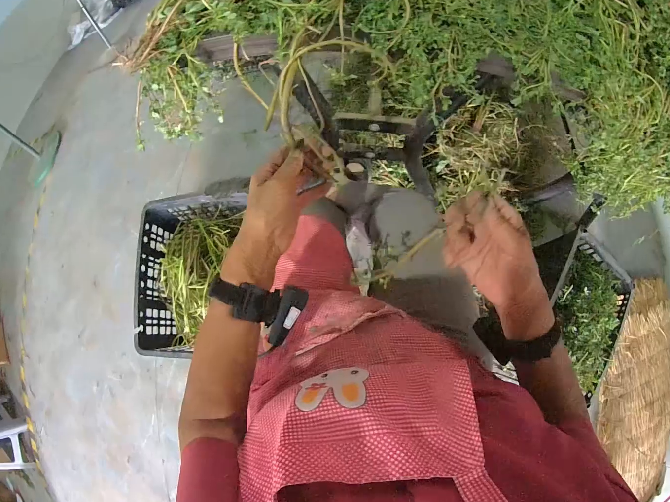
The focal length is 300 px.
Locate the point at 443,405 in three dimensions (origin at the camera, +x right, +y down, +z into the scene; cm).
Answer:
(8.4, 12.1, 20.5)

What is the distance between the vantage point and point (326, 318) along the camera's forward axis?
38.4 cm

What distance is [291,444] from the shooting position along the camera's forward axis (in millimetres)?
178

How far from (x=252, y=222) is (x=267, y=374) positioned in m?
0.193

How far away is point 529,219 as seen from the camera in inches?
40.44

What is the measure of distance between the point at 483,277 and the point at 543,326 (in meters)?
0.086

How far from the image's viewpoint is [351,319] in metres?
0.365

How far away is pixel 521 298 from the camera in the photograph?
0.831ft

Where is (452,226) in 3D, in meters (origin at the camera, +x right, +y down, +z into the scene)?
(0.106, -0.023, 0.260)

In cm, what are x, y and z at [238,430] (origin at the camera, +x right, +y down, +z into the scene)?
(-9.9, 17.5, 25.2)

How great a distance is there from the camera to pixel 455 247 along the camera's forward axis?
0.840 ft

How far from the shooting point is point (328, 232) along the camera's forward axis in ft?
1.701

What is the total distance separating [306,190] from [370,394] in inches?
9.71

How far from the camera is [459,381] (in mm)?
223

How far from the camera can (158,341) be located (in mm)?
770
